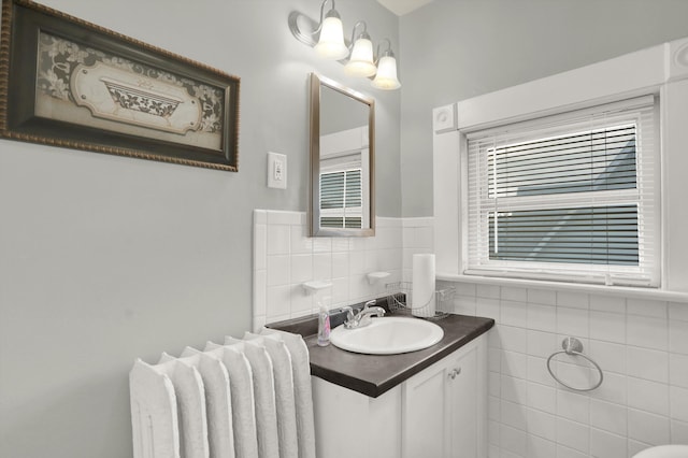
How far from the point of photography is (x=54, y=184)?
97 cm

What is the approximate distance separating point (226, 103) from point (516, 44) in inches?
57.6

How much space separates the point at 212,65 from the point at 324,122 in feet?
1.82

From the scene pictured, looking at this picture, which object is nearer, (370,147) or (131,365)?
(131,365)

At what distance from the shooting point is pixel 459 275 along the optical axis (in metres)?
1.96

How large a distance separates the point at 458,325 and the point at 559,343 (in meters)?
0.46

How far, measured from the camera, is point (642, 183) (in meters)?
1.54

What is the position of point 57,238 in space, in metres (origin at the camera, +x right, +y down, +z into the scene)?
(-0.76, 0.02, 0.97)

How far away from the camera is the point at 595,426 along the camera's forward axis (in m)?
1.61

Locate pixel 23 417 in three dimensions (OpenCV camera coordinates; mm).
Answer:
(-807, 474, 917)

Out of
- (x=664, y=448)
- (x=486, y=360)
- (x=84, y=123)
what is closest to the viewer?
(x=84, y=123)

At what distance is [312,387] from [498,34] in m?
1.91

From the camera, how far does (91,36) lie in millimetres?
1032

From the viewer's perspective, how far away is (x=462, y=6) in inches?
79.6

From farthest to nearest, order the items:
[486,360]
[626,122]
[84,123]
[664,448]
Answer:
1. [486,360]
2. [626,122]
3. [664,448]
4. [84,123]

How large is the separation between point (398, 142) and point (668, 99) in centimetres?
124

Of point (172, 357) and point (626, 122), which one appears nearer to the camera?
point (172, 357)

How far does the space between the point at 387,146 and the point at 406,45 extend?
2.19 feet

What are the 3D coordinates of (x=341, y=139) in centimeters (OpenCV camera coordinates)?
(-1, -45, 182)

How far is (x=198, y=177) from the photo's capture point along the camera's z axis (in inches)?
49.8

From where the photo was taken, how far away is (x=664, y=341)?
1.46m

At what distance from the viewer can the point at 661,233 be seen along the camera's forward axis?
146 centimetres

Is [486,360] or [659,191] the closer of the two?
[659,191]
